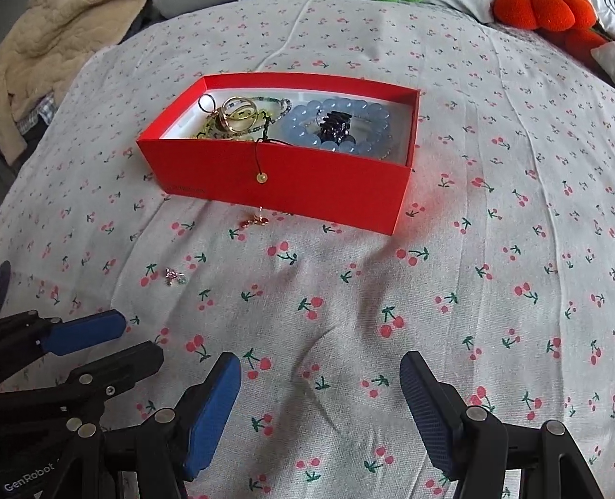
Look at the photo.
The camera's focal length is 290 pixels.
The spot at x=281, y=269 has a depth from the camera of 0.172 metres.
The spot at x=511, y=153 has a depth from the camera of 0.207 metres.
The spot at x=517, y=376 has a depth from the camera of 0.118 metres.
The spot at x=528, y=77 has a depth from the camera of 0.271 metres.
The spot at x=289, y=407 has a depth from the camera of 0.124 metres.
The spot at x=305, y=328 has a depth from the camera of 0.150 metres.
